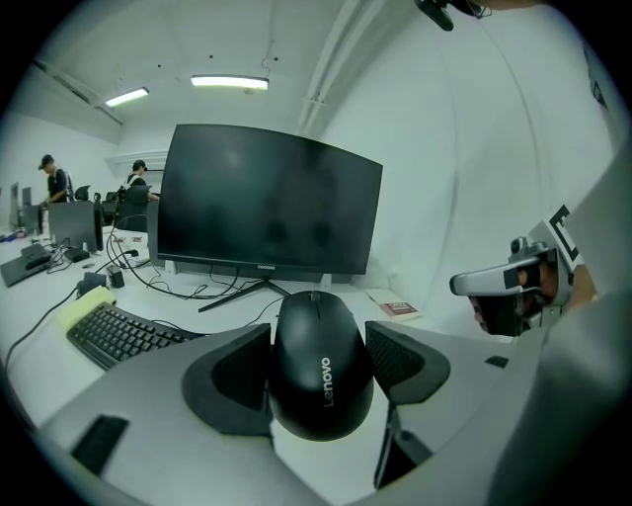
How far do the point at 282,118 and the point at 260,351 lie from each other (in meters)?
3.660

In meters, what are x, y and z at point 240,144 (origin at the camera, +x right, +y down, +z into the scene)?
(-0.187, -0.257, 0.286)

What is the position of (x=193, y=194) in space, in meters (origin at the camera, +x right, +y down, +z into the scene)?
(-0.298, -0.138, 0.278)

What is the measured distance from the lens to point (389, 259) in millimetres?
692

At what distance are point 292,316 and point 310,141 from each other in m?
0.407

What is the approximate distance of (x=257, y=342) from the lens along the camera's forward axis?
7.3 cm

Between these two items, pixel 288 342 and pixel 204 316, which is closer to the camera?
pixel 288 342

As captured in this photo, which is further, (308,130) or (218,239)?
(308,130)

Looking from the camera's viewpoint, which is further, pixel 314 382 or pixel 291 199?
pixel 291 199

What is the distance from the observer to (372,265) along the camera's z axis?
0.629 m

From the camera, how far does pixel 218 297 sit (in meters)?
0.355

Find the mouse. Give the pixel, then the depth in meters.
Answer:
(321, 368), 0.068 meters

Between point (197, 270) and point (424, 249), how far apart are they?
33.47 inches

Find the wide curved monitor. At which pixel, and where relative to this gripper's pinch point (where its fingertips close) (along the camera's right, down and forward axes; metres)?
(266, 204), offset (-0.135, -0.169, 0.228)

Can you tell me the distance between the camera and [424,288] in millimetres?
487

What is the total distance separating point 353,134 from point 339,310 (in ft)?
5.536

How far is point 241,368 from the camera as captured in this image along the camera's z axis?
0.056m

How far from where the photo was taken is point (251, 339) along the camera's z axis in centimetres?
6.8

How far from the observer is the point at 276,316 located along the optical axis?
34.2 centimetres
